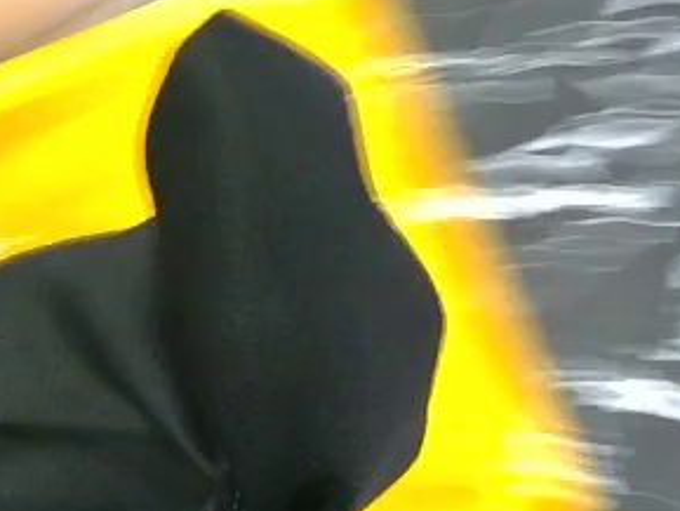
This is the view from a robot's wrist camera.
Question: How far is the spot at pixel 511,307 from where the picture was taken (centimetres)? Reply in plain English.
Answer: The spot at pixel 511,307 appears at a camera distance of 44.7 centimetres.

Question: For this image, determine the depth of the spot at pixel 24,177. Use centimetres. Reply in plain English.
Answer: The camera sees the spot at pixel 24,177 at a depth of 38.1 centimetres.

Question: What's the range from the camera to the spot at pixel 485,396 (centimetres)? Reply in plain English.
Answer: In camera coordinates, the spot at pixel 485,396 has a depth of 38.0 centimetres.

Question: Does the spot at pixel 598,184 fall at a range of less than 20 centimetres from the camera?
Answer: No.

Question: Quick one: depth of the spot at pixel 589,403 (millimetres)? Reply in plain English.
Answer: Looking through the camera, the spot at pixel 589,403 is about 453 millimetres away.

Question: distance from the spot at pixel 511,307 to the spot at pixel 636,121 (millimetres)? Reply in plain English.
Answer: The actual distance between the spot at pixel 511,307 and the spot at pixel 636,121 is close to 117 millimetres.

